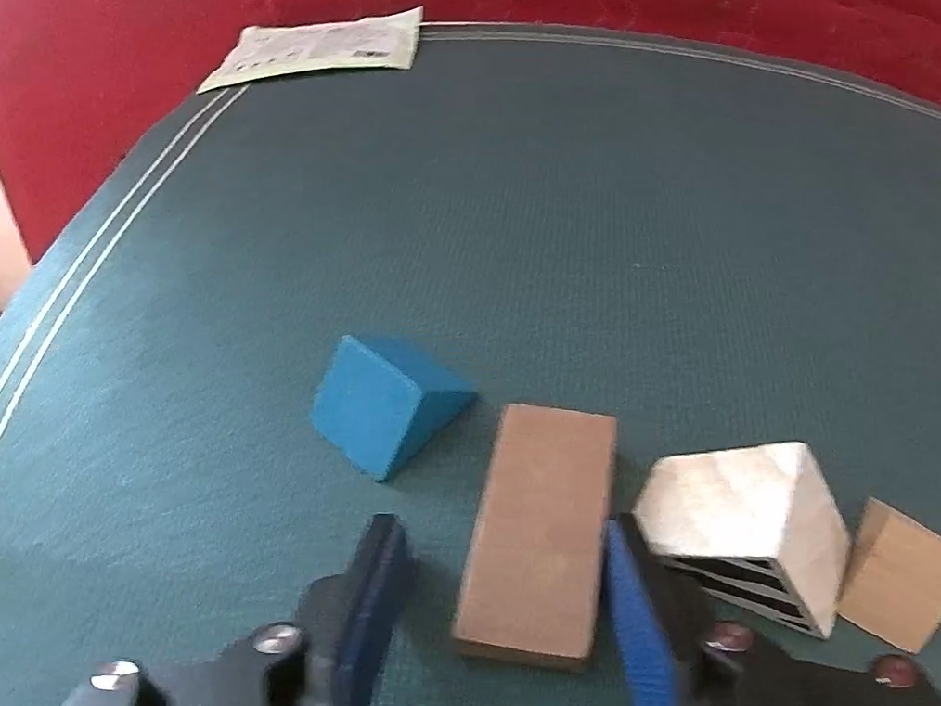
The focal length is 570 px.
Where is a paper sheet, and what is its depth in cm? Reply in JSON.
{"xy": [265, 52], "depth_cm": 33.1}
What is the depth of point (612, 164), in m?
0.239
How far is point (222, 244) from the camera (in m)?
0.201
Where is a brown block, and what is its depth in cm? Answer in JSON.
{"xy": [529, 593], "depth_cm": 10.8}
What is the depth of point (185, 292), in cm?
18.3
